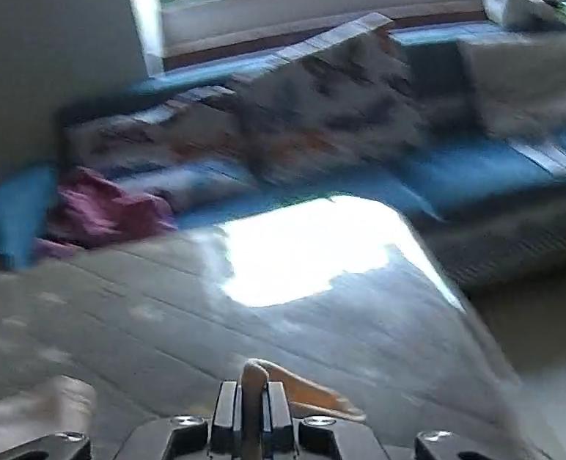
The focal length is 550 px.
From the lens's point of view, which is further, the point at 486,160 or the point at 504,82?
the point at 504,82

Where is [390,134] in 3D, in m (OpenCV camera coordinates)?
(0.376, -0.334, 1.855)

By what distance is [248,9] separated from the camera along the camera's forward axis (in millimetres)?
2493

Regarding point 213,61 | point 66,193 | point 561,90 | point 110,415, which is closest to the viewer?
point 110,415

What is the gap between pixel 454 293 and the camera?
44.7cm

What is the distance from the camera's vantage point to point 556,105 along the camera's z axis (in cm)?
180.1

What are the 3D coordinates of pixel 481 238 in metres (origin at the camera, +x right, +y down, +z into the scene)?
(0.562, 0.020, 1.467)

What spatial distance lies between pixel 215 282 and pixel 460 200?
1.060 metres

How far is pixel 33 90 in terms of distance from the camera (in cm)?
193.2

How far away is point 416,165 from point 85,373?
4.764 feet

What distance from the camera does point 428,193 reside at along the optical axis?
1499 mm

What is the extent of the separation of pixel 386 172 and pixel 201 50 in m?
1.033

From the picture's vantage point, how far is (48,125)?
1990 mm

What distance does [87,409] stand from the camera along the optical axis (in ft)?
1.251

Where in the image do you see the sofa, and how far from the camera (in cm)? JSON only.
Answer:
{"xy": [506, 168], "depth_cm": 155.6}

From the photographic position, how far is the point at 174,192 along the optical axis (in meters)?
1.643

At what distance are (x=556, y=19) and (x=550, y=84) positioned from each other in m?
0.375

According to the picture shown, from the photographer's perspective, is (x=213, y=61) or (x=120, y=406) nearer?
(x=120, y=406)
